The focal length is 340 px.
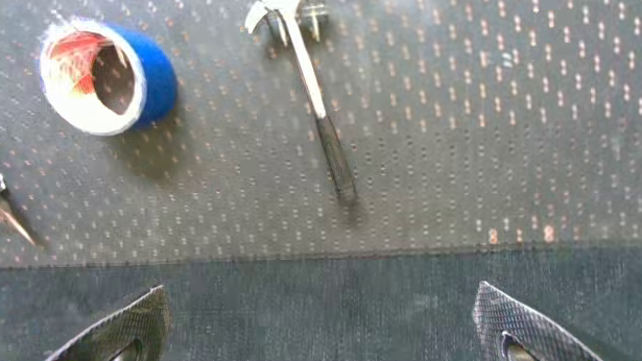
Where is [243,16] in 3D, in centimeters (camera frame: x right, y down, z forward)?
(-6.6, -14.1, 29.4)

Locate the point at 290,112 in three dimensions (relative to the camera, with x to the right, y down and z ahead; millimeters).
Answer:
(-28, -63, 315)

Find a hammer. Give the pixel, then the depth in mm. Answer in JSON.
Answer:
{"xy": [314, 87], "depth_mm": 301}

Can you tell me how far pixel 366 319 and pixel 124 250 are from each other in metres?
0.286

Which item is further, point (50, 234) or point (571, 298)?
point (50, 234)

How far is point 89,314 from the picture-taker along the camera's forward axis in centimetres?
33.3

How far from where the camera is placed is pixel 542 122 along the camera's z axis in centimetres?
29.3

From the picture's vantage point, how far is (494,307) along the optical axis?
88 millimetres

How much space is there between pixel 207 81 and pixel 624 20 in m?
0.346

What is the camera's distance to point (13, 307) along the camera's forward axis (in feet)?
1.171

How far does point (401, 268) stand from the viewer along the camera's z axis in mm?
333

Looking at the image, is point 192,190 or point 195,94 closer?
point 195,94

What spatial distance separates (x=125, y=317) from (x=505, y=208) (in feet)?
1.076

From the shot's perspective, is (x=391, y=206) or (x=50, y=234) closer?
(x=391, y=206)

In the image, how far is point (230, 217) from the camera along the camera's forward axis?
359 mm

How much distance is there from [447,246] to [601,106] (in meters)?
0.177

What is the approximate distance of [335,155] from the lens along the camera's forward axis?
1.057 feet

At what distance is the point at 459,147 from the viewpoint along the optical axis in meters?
0.307
